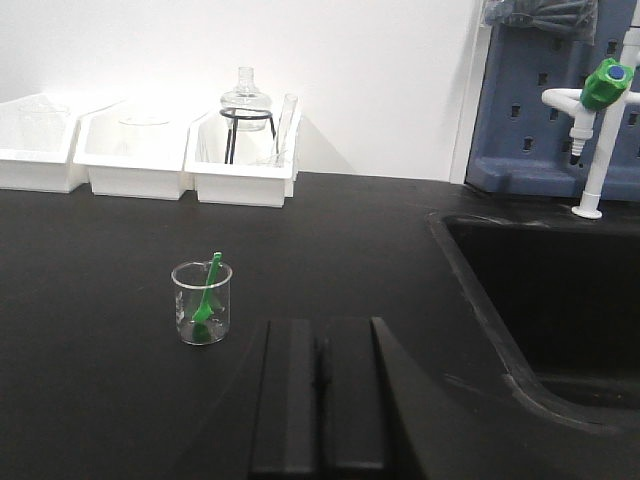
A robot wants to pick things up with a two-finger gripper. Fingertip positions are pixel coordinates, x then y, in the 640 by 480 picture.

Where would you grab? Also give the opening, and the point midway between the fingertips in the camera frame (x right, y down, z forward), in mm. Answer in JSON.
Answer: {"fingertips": [[159, 296], [243, 290]], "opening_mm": 70, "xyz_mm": [-100, 60, 424]}

